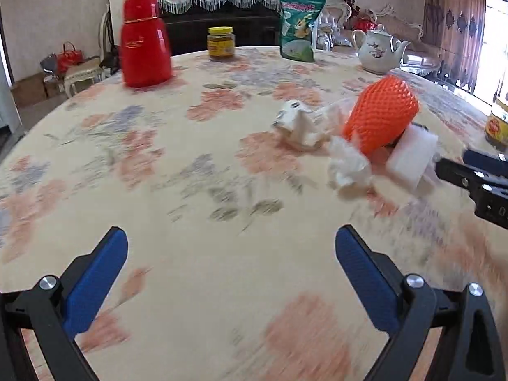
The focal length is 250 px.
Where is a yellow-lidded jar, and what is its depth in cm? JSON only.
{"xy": [220, 43], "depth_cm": 74.4}
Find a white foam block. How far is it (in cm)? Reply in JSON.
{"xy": [412, 159], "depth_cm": 27.0}
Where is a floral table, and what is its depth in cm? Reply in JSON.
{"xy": [159, 176], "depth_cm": 30.9}
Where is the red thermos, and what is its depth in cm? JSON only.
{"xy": [144, 42], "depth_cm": 55.0}
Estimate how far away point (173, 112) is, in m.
0.462
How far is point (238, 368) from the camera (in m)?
0.130
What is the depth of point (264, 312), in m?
0.167
